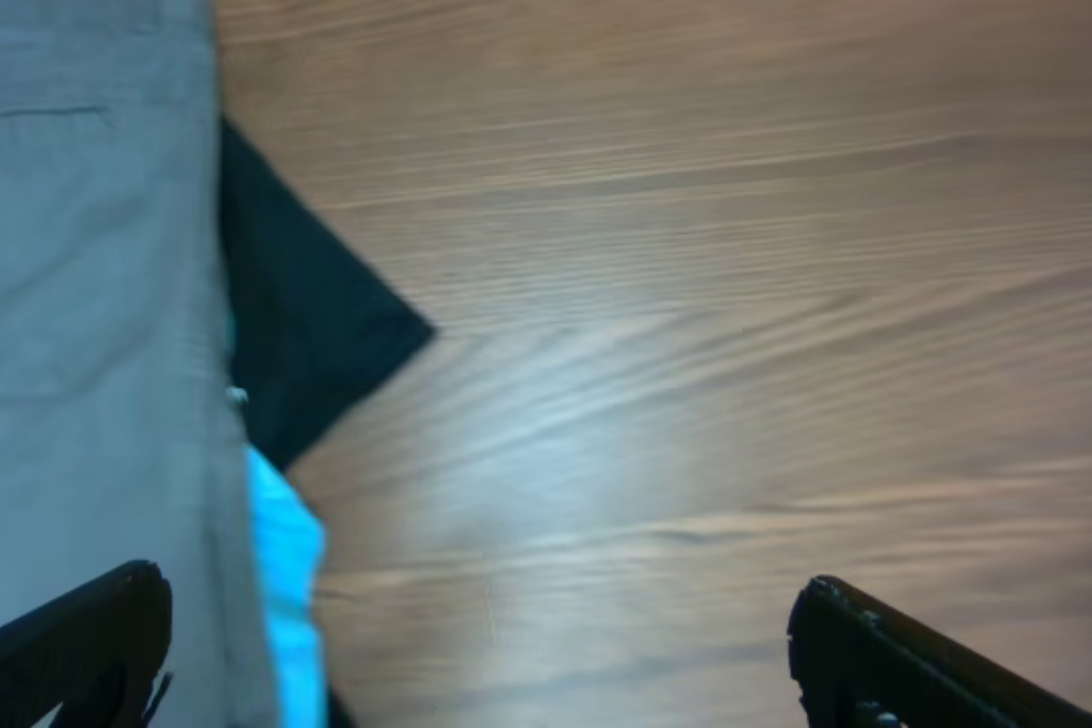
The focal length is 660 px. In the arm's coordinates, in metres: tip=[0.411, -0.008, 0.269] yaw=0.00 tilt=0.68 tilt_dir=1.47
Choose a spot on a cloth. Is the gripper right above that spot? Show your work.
Cloth: pixel (41, 433)
Where the gripper would land: (441, 533)
Offset right in the picture ≈ -0.193 m
Offset up in the picture ≈ 0.047 m
Picture right, in the arm's axes = (cos(yaw), sin(yaw)) = (cos(0.00), sin(0.00)) = (1.000, 0.000)
Picture up, in the arm's axes = (-sin(yaw), cos(yaw)) = (0.000, 1.000)
Move = offset right · picture right + offset up · picture up = -0.193 · (1.000, 0.000) + 0.047 · (0.000, 1.000) = (-0.193, 0.047) m
Goal = tip + move = (0.411, -0.008) + (-0.193, 0.047) = (0.218, 0.039) m
Length of the move = √((-0.193)² + 0.047²) = 0.199 m
Lined up (within 0.02 m)? 0.199 ≥ 0.02, so no
